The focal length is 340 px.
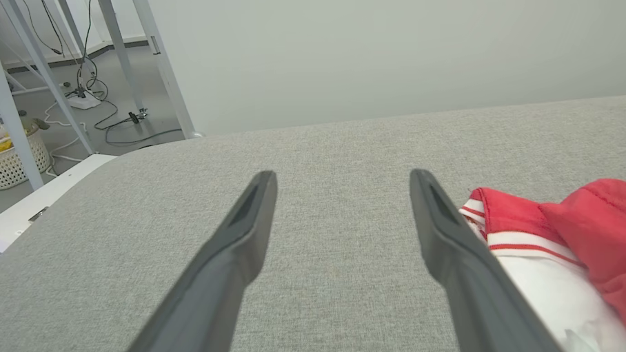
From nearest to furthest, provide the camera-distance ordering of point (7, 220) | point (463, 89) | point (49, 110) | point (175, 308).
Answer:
point (175, 308)
point (463, 89)
point (7, 220)
point (49, 110)

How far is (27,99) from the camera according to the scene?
2.108 meters

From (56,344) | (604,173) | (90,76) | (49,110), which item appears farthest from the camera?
(90,76)

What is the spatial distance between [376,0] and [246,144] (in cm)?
34.8

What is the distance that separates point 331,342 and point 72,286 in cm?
21.7

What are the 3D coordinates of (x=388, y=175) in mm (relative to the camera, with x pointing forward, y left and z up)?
(320, -73, 1)

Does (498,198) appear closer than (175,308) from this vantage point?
No

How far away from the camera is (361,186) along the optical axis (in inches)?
12.37

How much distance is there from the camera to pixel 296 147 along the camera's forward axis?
40.0 centimetres

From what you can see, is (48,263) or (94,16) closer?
(48,263)

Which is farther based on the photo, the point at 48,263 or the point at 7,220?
the point at 7,220

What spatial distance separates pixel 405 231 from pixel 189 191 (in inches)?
8.82

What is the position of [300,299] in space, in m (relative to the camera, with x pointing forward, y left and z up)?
(0.230, 0.008, -0.083)

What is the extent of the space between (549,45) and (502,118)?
314 mm

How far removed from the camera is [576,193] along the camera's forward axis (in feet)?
0.680

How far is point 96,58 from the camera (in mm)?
2763

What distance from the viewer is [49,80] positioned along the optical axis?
45.61 inches

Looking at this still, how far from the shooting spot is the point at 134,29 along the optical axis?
255.5 cm

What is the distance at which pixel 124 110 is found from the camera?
1.691 metres

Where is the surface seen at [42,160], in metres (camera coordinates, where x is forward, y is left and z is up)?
(1.225, 0.972, 0.055)

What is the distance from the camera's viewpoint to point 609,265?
17.5 cm

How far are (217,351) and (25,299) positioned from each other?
0.304 metres

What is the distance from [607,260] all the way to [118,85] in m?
2.410
